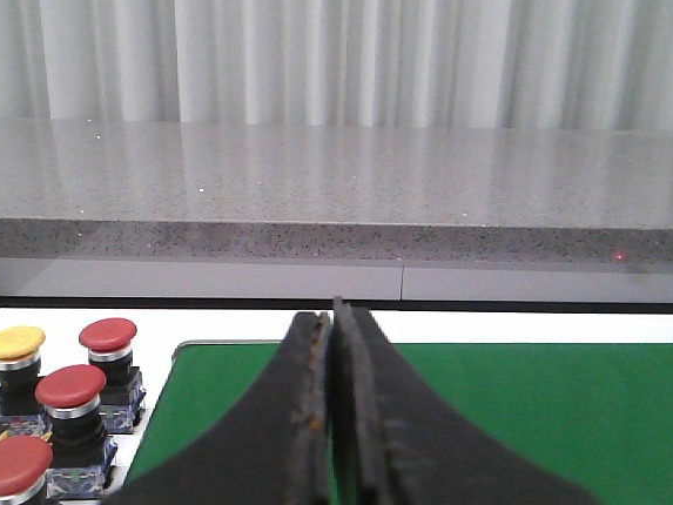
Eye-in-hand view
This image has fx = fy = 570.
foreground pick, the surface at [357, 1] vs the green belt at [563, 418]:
the green belt at [563, 418]
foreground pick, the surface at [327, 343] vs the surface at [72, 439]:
the surface at [327, 343]
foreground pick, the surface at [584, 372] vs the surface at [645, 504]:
the surface at [645, 504]
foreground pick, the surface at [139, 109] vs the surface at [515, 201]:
the surface at [515, 201]
